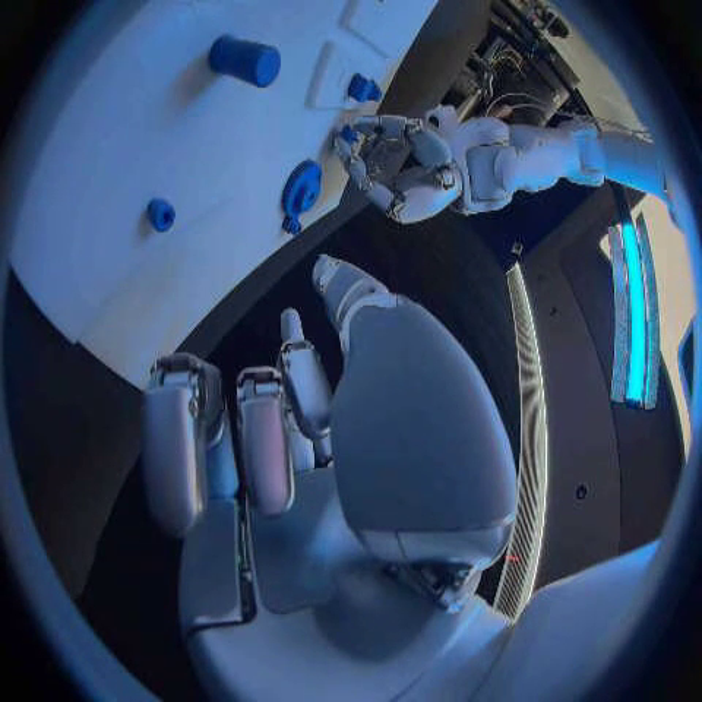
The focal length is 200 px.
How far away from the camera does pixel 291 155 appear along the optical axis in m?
0.156

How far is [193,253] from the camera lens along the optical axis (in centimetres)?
12.8

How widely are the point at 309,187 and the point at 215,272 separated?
0.424ft

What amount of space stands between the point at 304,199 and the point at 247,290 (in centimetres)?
13.5

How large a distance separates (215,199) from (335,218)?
33.1 centimetres

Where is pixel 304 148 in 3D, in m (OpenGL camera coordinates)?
(-0.043, 0.170, -0.164)

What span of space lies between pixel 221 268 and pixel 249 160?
93 millimetres

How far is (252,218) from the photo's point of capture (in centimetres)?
17.0

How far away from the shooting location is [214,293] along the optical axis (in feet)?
0.602

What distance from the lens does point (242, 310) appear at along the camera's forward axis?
0.283m

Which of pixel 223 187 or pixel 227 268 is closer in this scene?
pixel 223 187

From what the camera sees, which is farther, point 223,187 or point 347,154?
point 347,154

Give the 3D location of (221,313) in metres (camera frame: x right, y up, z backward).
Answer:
(-0.167, 0.039, -0.232)

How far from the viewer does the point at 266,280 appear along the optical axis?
30.3 cm

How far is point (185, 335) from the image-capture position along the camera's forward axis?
17.1 cm

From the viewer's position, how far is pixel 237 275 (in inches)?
8.11

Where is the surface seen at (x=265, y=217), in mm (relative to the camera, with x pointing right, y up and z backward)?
(-88, 117, -188)

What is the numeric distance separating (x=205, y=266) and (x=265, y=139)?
0.105 m

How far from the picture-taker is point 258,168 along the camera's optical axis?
0.439 feet

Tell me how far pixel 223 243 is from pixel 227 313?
0.373ft

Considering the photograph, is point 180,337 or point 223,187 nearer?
point 223,187
